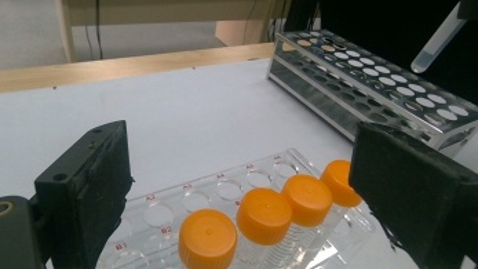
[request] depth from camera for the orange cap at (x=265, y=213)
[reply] 0.115 meters
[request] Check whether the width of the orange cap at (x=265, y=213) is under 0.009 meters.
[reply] No
